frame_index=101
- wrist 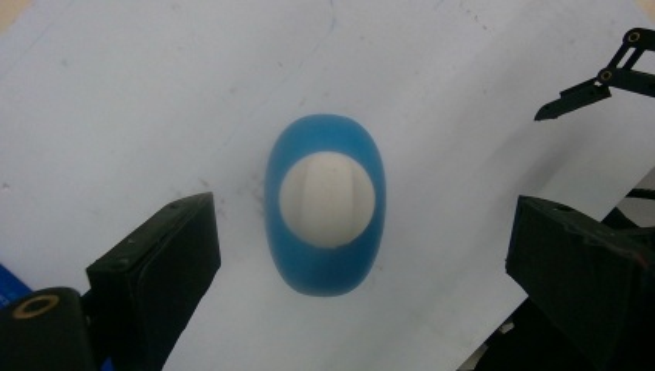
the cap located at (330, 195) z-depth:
10.5 centimeters
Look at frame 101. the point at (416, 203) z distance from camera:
30.6 centimeters
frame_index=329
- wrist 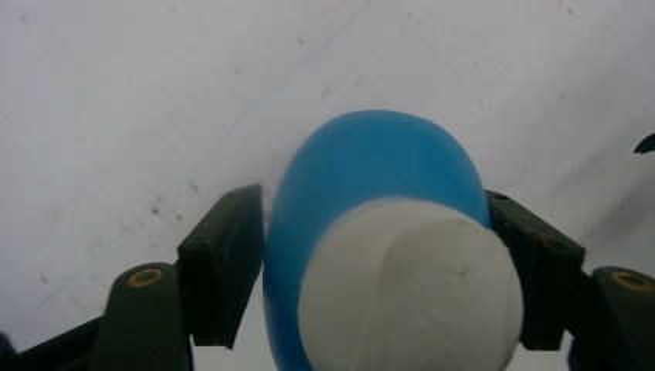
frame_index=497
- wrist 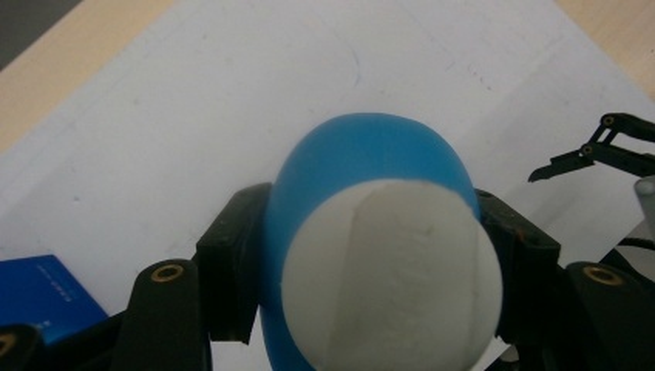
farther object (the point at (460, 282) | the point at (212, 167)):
The point at (212, 167)
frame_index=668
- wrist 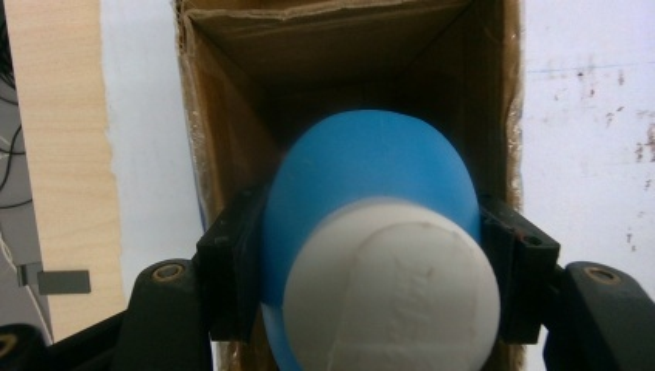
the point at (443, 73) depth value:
14.5 centimeters
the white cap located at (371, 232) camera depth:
5.8 centimeters
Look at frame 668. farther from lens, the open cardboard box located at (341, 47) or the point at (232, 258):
The open cardboard box located at (341, 47)
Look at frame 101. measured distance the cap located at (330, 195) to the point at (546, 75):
29.9 centimeters
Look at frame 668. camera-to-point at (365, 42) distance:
14.1 centimeters
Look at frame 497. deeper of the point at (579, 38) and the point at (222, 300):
The point at (579, 38)
